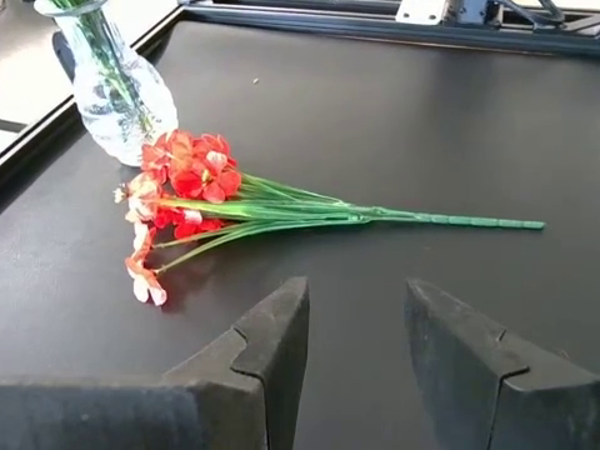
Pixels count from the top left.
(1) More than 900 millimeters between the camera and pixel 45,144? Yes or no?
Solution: no
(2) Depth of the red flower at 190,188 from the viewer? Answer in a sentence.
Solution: Seen from the camera, the red flower at 190,188 lies at a depth of 285 millimeters.
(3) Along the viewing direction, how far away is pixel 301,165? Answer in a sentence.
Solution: From the viewpoint of this photo, pixel 301,165 is 344 millimeters away.
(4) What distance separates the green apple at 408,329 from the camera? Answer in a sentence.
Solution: I'd need a view that shows the green apple, and this one doesn't.
